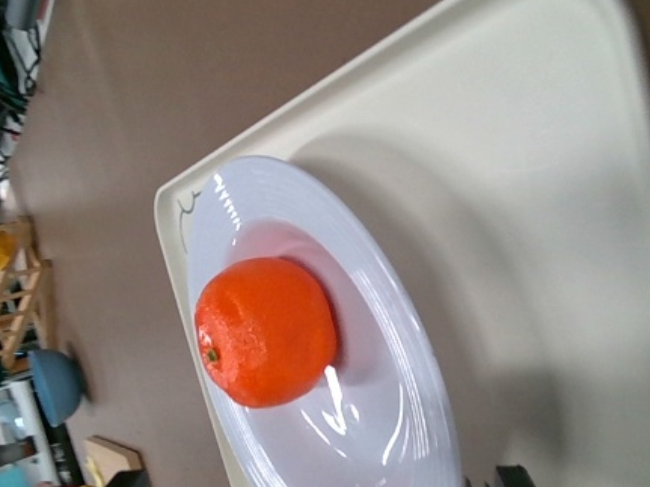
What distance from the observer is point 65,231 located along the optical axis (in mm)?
798

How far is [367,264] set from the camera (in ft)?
0.697

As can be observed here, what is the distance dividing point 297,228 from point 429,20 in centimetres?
10.5

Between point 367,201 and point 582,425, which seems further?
point 367,201

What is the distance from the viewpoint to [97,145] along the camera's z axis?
58.7 cm

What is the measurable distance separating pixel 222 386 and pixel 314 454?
0.295ft

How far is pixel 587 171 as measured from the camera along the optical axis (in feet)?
0.554

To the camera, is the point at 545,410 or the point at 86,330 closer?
the point at 545,410

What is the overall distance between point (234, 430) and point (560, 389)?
0.241 metres

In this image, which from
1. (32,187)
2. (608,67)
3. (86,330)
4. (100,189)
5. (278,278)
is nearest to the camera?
(608,67)

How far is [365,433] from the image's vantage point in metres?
0.304

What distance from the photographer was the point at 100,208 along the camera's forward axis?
2.073ft

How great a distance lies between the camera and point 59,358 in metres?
0.972

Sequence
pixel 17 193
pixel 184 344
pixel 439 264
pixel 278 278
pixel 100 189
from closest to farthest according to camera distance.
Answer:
pixel 439 264 < pixel 278 278 < pixel 184 344 < pixel 100 189 < pixel 17 193

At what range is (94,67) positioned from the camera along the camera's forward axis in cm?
53.8

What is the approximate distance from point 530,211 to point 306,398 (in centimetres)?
20.1

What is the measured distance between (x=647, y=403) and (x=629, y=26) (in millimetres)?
109

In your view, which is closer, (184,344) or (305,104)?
(305,104)

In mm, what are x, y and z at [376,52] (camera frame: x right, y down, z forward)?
(19, -70, 215)

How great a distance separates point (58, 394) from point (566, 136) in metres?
0.953

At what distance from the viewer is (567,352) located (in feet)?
0.619

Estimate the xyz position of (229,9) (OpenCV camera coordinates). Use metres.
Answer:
(-0.051, -0.127, 0.324)

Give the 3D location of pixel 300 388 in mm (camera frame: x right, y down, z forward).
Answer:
(-11, 70, 283)
